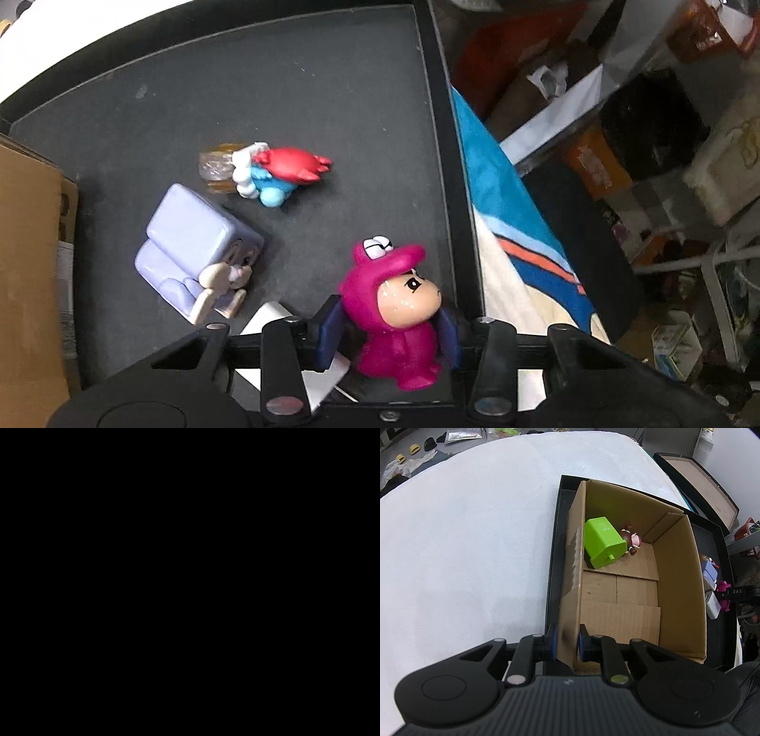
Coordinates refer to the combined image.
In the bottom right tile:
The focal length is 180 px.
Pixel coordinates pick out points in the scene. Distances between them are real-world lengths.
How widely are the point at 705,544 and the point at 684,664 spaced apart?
0.42 metres

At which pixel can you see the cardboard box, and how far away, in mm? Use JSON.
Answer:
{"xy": [619, 594], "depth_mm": 250}

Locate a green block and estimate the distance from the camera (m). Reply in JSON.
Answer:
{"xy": [602, 542], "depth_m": 0.204}

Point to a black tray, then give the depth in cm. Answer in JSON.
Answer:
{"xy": [555, 561], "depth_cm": 25.0}

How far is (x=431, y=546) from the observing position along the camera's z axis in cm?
22.2

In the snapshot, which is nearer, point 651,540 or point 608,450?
point 651,540

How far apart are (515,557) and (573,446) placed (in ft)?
1.10

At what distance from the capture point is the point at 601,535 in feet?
0.68

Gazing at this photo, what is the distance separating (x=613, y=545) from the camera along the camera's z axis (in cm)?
20.5

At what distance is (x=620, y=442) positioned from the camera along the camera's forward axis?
0.38 meters

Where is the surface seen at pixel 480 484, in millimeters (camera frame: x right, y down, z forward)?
(-169, -198, 269)

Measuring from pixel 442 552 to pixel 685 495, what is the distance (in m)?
0.65

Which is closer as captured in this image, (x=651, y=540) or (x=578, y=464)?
(x=651, y=540)

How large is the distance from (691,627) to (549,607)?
0.621 feet

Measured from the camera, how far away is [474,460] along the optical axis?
28.3 cm

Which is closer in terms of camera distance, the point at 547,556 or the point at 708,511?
the point at 547,556

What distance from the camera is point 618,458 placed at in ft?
1.16

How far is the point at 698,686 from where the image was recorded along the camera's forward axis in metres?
0.04

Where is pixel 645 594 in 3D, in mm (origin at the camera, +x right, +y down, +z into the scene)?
(120, 12, 255)

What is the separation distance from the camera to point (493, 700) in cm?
4.4
